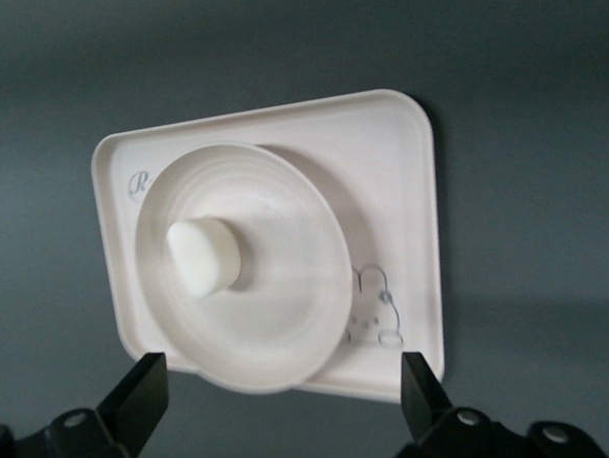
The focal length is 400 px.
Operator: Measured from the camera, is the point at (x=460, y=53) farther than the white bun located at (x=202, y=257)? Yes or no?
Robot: No
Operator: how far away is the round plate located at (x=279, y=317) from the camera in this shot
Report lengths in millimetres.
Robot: About 328 mm
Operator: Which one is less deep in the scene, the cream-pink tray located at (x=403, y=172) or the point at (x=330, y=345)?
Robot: The cream-pink tray located at (x=403, y=172)
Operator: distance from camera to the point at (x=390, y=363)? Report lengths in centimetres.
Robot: About 30.0 cm
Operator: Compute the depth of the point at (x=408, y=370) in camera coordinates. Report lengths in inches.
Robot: About 5.4 in
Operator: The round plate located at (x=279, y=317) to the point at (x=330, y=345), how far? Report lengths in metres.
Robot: About 0.047 m
